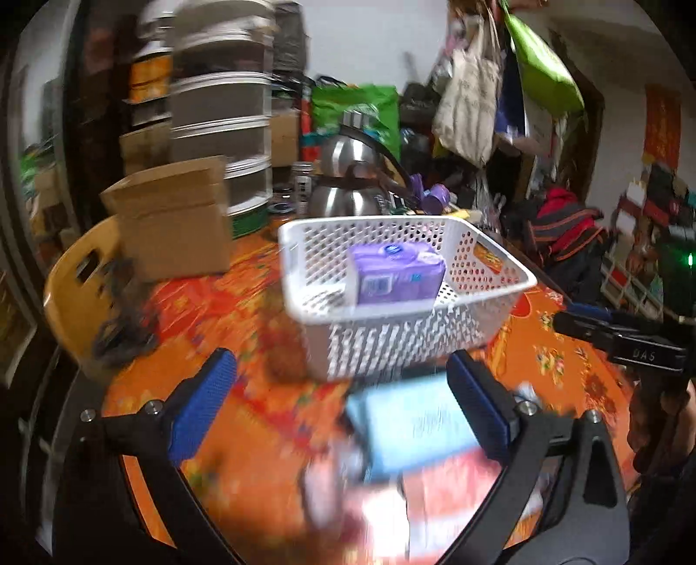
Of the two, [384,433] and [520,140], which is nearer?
[384,433]

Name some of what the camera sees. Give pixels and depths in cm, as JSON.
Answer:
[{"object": "white perforated basket", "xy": [500, 269], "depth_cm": 35.7}, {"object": "light blue pack", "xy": [413, 428], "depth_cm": 20.4}, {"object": "orange patterned tablecloth", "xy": [209, 304], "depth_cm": 39.7}, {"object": "purple tissue pack", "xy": [397, 278], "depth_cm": 30.9}, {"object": "cardboard box", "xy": [174, 226], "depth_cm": 37.6}, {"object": "steel kettle", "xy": [352, 187], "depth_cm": 45.4}]

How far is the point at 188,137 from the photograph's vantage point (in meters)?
0.415

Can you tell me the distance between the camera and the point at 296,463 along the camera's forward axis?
215mm

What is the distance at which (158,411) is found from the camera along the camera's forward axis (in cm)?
6.3

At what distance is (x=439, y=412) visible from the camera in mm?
214

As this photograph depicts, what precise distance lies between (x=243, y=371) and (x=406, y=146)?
3.746 feet

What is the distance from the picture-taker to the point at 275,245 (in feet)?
1.846

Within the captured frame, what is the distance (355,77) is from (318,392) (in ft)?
4.600

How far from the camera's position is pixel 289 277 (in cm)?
25.9

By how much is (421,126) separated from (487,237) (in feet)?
3.146

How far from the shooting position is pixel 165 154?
0.761 m

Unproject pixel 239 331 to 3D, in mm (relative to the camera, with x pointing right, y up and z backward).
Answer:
(-145, -79, -357)

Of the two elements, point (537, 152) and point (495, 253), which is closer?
point (495, 253)

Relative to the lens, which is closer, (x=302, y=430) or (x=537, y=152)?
(x=302, y=430)

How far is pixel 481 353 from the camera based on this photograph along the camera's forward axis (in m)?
0.336

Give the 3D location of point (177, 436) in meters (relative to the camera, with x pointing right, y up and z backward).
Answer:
(-0.049, -0.048, -0.059)

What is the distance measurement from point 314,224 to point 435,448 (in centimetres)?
31.4
